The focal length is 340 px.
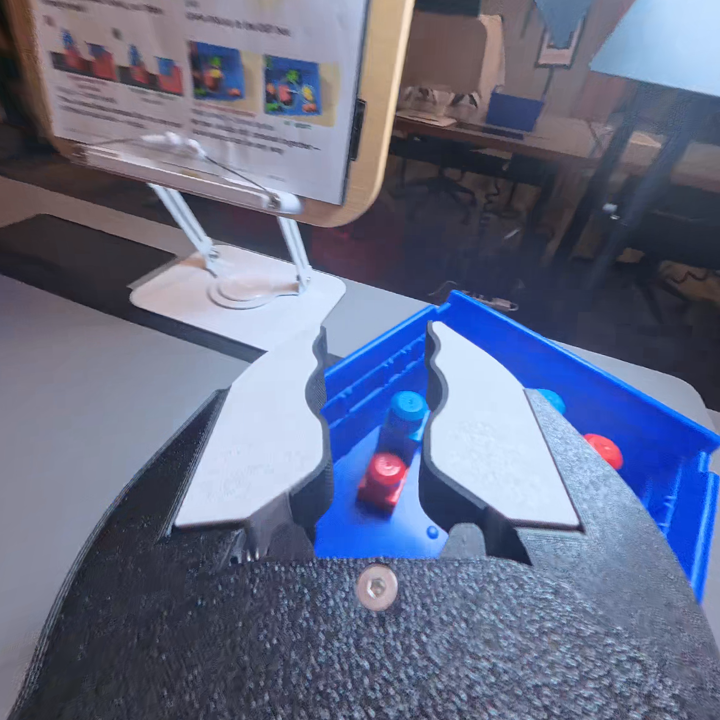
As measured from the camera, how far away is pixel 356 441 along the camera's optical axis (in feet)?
0.986

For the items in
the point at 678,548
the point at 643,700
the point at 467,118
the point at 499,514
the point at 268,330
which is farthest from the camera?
the point at 467,118

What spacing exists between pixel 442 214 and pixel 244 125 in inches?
95.30

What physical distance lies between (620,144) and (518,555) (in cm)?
134.8

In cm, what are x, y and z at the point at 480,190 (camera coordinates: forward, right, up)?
(278.0, 102.0, 143.7)

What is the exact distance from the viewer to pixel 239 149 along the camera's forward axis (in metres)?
0.278

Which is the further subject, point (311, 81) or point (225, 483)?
point (311, 81)

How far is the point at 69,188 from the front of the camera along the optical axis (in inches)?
89.41

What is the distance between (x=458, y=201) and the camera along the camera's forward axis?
2552 millimetres

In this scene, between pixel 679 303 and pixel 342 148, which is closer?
pixel 342 148

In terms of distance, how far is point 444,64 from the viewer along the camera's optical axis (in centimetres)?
120.0

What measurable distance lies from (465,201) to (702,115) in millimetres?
2538

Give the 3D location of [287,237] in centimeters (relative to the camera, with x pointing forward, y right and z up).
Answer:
(35.6, -7.5, 12.8)

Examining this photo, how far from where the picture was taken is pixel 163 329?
0.391 metres

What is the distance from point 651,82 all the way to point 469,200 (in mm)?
2585

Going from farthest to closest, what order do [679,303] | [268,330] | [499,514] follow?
1. [679,303]
2. [268,330]
3. [499,514]

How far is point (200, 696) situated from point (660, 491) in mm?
291

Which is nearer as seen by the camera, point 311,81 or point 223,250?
point 311,81

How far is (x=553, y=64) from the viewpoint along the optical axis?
1863mm

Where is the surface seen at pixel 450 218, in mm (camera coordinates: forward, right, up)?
(2380, 655, 1018)

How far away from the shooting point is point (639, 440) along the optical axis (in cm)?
24.6

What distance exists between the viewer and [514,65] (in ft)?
6.825

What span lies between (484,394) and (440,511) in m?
0.032
